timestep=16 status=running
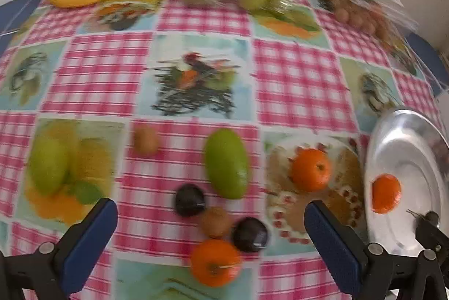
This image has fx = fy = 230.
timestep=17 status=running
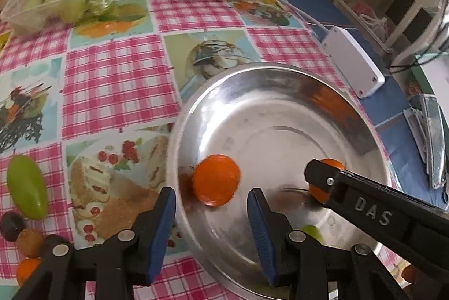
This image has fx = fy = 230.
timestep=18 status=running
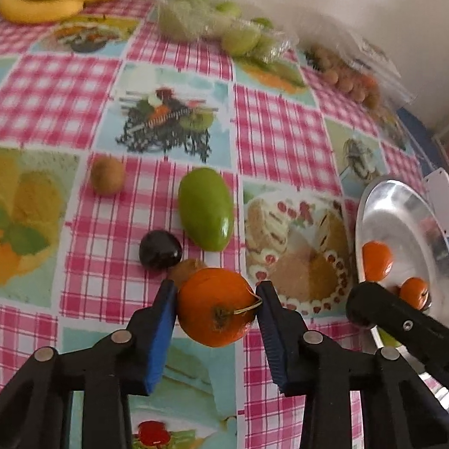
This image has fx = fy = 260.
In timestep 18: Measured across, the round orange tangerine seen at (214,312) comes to 35 millimetres.
